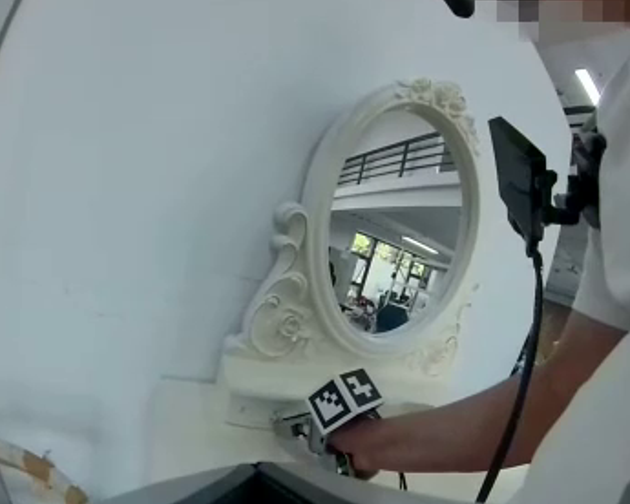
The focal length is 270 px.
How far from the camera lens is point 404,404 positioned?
2.341 feet

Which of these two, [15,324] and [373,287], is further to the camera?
[373,287]

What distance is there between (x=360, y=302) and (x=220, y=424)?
0.51m

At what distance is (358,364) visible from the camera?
0.72 m

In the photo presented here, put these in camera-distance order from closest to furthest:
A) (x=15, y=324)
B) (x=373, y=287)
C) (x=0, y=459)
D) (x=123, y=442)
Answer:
(x=0, y=459), (x=15, y=324), (x=123, y=442), (x=373, y=287)

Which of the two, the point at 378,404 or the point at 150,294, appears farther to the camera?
the point at 150,294

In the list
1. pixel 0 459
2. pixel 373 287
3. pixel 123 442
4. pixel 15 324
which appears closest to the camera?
pixel 0 459

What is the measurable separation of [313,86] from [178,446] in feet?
2.63

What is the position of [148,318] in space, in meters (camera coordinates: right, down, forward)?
(-0.360, 0.132, 0.517)

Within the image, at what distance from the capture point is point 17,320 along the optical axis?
386 mm

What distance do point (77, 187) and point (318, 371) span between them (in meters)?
0.70

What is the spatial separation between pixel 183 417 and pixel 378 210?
2.398 feet

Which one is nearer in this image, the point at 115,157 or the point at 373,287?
the point at 115,157

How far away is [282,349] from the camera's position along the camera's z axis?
59.6 cm

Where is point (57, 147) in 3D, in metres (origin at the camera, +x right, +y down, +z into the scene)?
(-0.502, -0.262, 0.430)

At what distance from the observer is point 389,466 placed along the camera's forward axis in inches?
12.60

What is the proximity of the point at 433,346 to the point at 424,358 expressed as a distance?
53 millimetres

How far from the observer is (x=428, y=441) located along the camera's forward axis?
31.4cm

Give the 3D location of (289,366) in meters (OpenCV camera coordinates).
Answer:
(-0.054, 0.267, 0.612)

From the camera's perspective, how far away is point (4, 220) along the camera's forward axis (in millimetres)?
380

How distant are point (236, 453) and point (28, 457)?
0.42 m

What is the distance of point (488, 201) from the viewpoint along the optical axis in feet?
3.13

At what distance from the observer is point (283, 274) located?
58.9 centimetres
